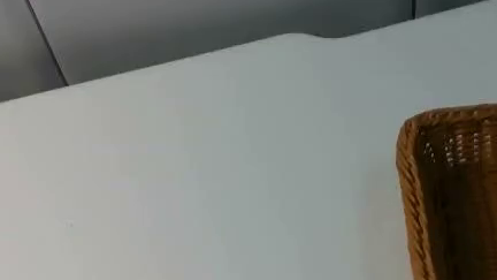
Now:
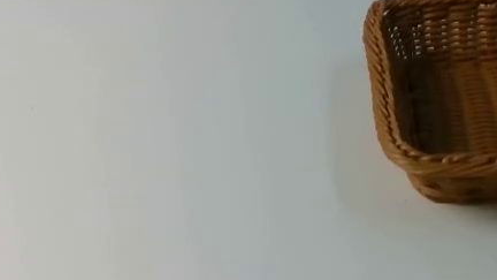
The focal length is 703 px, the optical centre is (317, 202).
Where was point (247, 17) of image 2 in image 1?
[278, 118]
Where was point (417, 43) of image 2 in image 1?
[449, 155]
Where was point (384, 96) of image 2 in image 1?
[419, 231]
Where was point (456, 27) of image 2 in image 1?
[488, 140]
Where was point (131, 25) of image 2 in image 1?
[164, 129]
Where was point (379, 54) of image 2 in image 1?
[412, 183]
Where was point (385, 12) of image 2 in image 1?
[418, 131]
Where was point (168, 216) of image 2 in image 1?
out of view
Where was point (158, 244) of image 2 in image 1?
out of view
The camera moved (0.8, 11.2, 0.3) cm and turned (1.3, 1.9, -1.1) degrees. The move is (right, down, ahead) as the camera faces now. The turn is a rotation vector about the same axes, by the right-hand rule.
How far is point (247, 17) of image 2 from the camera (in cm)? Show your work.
In image 1: (278, 118)
Lens distortion: small
Corrected for the turn = (278, 118) rotated by (-1.3, -1.9, 1.1) degrees = (256, 133)
Parallax in y = 133 - 17 = 116 px
Pixels from centre = 133 - 202 = -69 px
Depth = (focal length * move down - pixels from centre * move ahead) / parallax = (703 * 11.2 - (-69) * 0.3) / 116 = (7873.6 - (-20.7)) / 116 = 7894.3 / 116 = 68.1 cm
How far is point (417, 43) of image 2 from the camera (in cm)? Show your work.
In image 1: (449, 155)
Lens distortion: small
Corrected for the turn = (449, 155) rotated by (-1.3, -1.9, 1.1) degrees = (426, 174)
Parallax in y = 174 - 43 = 131 px
Pixels from centre = 174 - 202 = -28 px
Depth = (focal length * move down - pixels from centre * move ahead) / parallax = (703 * 11.2 - (-28) * 0.3) / 131 = (7873.6 - (-8.4)) / 131 = 7882 / 131 = 60.2 cm
